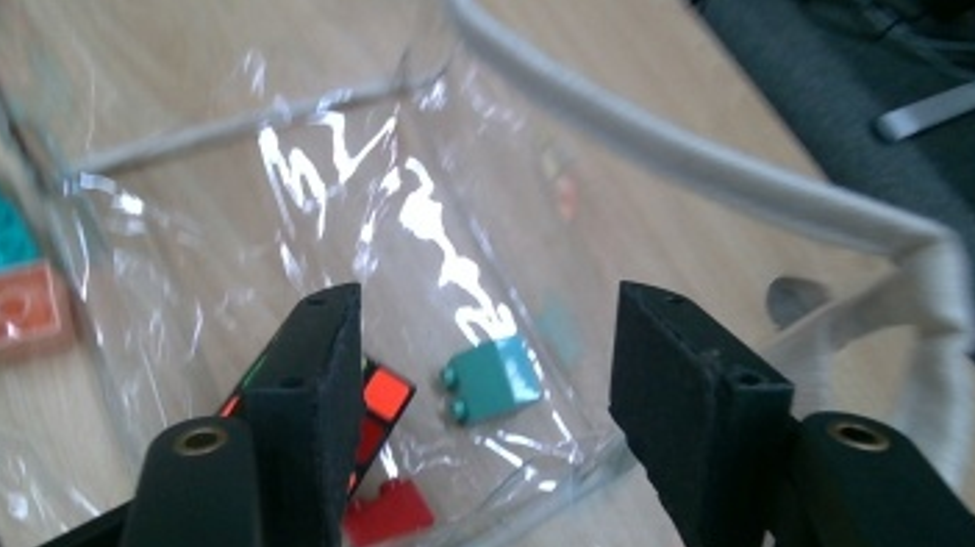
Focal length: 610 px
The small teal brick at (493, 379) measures 1.7 inches across.
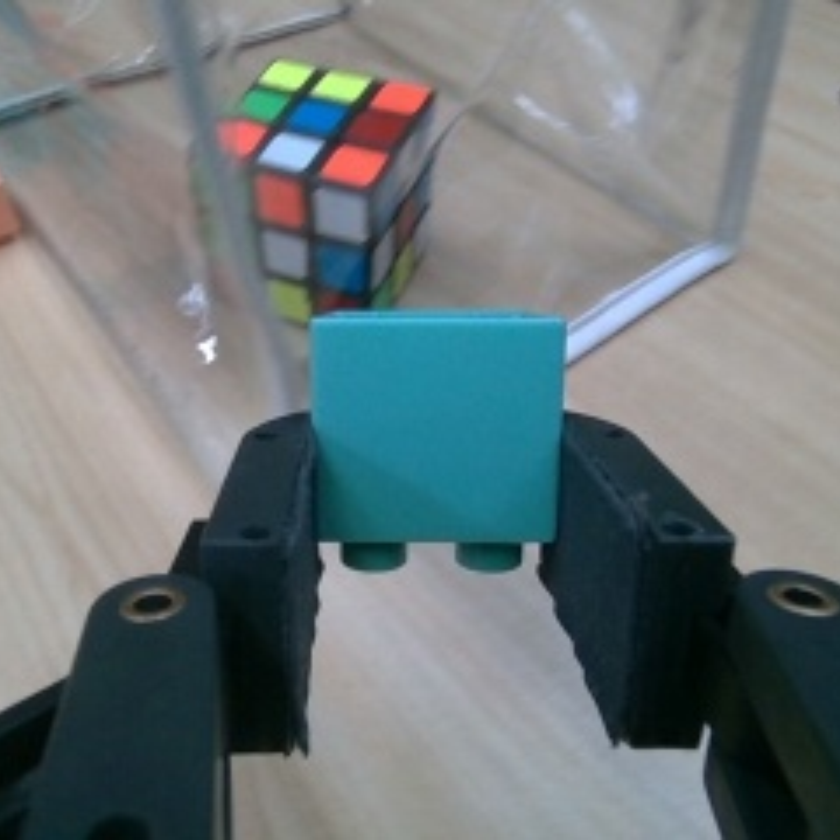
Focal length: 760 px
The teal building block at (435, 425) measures 1.2 inches across.
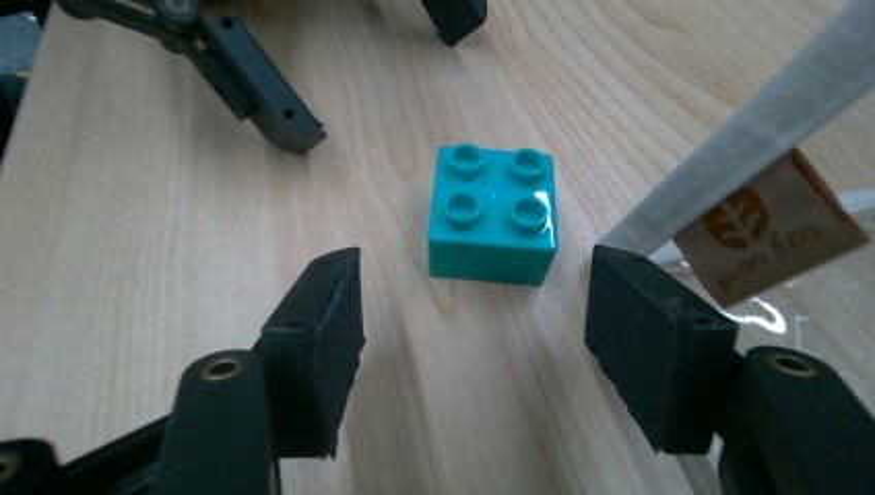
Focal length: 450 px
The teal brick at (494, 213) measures 1.2 inches across.
